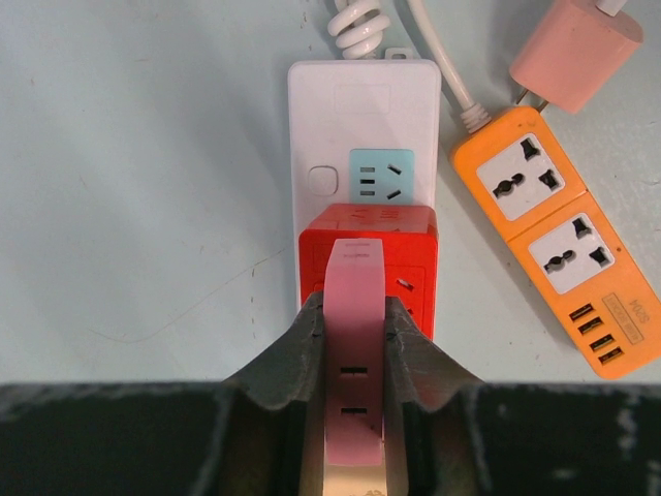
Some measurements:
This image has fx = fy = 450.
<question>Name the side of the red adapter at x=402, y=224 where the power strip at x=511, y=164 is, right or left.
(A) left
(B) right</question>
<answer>(B)</answer>
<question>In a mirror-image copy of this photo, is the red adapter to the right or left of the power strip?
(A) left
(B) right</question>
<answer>(B)</answer>
